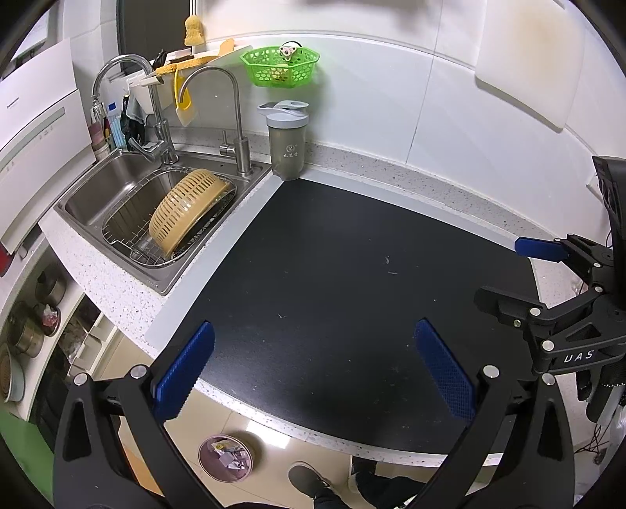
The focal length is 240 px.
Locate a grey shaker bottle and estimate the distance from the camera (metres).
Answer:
(288, 143), 0.458 metres

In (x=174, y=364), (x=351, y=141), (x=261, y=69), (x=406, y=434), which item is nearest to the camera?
(x=174, y=364)

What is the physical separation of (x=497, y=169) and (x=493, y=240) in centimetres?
16.8

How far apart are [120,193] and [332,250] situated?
90.9 centimetres

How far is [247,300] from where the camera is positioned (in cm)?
34.1

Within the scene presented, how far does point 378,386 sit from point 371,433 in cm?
6.5

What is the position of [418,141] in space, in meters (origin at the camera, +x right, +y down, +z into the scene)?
(0.233, -0.246, 0.450)

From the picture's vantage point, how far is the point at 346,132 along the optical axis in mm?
501

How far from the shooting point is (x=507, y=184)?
412 millimetres

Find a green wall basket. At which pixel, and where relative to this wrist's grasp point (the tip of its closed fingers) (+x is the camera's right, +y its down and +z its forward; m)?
[280,67], offset (-0.057, -0.369, 0.204)

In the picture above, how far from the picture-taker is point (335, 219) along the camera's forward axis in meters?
0.46

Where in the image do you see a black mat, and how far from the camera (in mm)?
[333, 243], 421 mm

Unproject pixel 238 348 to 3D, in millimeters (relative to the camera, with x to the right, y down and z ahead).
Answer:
(-99, 126, 293)

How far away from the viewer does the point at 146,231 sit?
0.56m

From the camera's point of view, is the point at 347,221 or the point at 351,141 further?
the point at 351,141

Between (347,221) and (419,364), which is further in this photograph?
(347,221)

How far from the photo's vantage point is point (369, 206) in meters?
0.49

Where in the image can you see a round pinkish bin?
[226,457]

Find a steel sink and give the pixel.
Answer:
(98,184)

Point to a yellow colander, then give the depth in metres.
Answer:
(184,210), 0.375 metres

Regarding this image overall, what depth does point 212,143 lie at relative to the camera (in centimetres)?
63.6

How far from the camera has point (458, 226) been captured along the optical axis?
0.48 meters

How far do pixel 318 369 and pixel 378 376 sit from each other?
0.08 m
